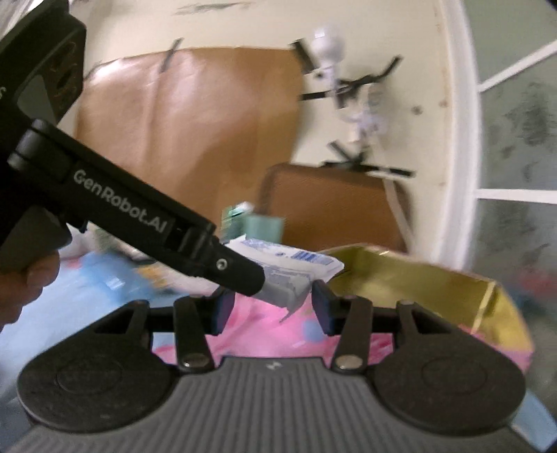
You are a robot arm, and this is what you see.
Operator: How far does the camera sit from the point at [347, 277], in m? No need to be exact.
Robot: The point at [347, 277] sits about 0.48 m away.
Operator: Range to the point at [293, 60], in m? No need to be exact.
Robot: The camera is 0.58 m from the point at [293, 60].
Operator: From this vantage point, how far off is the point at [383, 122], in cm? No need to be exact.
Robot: It's roughly 53 cm from the lens.
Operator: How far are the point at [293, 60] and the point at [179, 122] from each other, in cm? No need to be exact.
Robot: I'd say 35 cm.
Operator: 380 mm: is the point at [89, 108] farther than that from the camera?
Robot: yes
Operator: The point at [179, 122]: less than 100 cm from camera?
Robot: yes
